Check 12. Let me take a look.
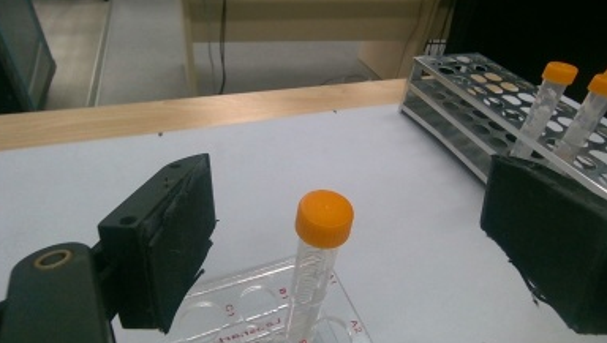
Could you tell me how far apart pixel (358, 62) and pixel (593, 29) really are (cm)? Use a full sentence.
Pixel (358, 62) and pixel (593, 29) are 154.6 cm apart.

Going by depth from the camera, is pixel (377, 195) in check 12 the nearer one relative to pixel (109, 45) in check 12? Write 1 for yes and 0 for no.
1

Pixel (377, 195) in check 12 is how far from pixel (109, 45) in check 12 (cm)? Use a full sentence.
The segment joining pixel (109, 45) in check 12 and pixel (377, 195) in check 12 has a length of 239.4 cm.

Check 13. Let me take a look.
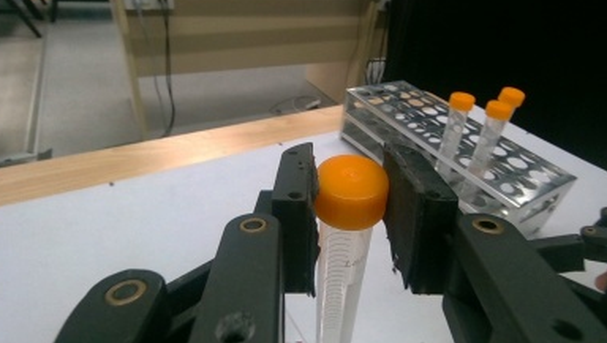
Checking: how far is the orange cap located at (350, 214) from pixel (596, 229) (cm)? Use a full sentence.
The distance separating the orange cap located at (350, 214) and pixel (596, 229) is roughly 20.1 cm.

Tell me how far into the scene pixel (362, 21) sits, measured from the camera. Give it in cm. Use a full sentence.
The camera is separated from pixel (362, 21) by 169.4 cm.

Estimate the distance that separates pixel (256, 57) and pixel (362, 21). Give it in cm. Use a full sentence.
The distance from pixel (256, 57) to pixel (362, 21) is 56.7 cm.

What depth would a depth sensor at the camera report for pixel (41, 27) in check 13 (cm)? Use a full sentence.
Along the camera's viewing axis, pixel (41, 27) in check 13 is 293.2 cm out.

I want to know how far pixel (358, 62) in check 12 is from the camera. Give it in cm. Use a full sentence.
The range from the camera to pixel (358, 62) in check 12 is 237.4 cm.

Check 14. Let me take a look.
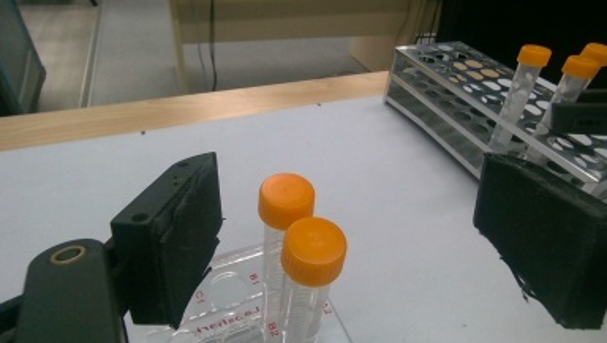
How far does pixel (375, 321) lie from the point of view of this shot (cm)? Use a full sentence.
Measured from the camera, pixel (375, 321) is 21.7 cm away.

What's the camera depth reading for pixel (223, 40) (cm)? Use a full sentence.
Seen from the camera, pixel (223, 40) lies at a depth of 147.1 cm.

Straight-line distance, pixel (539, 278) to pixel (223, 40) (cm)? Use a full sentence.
Going straight from pixel (539, 278) to pixel (223, 40) covers 156.4 cm.

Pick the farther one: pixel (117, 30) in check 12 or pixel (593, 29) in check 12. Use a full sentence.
Ranking pixel (117, 30) in check 12 and pixel (593, 29) in check 12 by depth, the farther comes out as pixel (117, 30) in check 12.

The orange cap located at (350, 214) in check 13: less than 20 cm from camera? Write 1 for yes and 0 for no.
1

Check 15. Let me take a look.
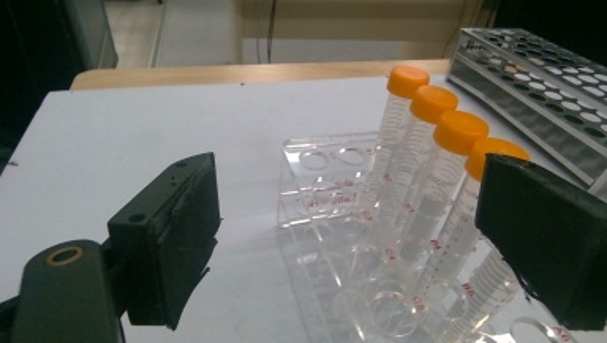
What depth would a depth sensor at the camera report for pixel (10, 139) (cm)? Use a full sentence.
The distance between the lens and pixel (10, 139) is 117.6 cm.

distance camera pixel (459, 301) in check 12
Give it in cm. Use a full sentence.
Pixel (459, 301) in check 12 sits 23.8 cm from the camera.

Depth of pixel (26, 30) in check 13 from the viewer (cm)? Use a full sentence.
Relative to the camera, pixel (26, 30) in check 13 sits at a depth of 280.0 cm.

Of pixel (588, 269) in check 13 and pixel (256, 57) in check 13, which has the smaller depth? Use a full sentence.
Weighing pixel (588, 269) in check 13 against pixel (256, 57) in check 13 for camera distance, the nearer is pixel (588, 269) in check 13.

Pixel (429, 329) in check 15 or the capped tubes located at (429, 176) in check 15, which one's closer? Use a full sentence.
Of the capped tubes located at (429, 176) in check 15 and pixel (429, 329) in check 15, nearest the camera position is pixel (429, 329) in check 15.

